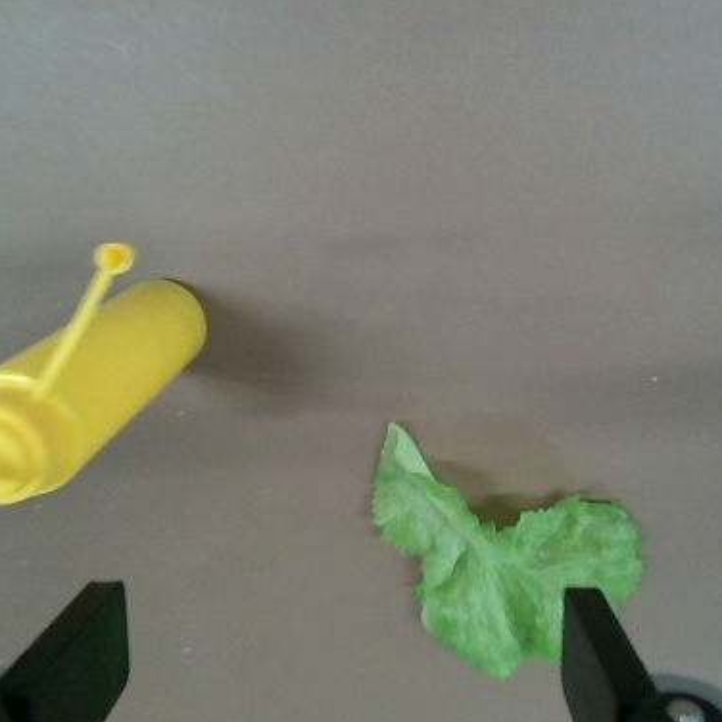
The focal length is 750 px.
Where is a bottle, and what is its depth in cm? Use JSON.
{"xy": [25, 421], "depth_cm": 24.0}
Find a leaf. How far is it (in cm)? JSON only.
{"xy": [492, 588], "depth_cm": 39.7}
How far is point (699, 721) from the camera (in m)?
0.101
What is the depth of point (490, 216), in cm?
35.5
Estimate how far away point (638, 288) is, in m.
0.360
